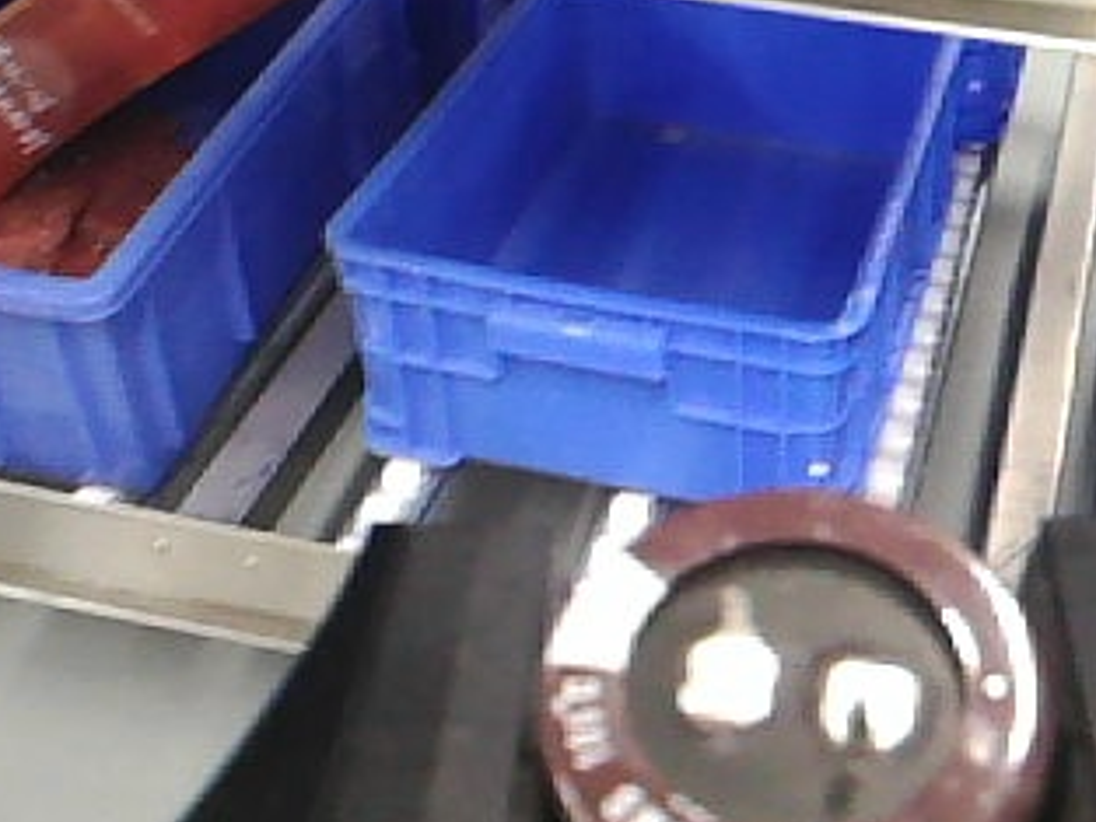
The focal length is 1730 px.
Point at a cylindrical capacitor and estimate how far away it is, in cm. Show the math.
Location: (796, 708)
Opposite edges: (555, 783), (1041, 783)
Size in pixels = 1041 - 555 = 486 px
True size ≈ 2.6 cm
Depth = focal length * true size / size in pixels = 1730 * 2.6 / 486 = 9.3 cm
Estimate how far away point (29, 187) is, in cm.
123.6
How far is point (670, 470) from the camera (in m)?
1.062
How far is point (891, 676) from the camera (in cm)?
10.0
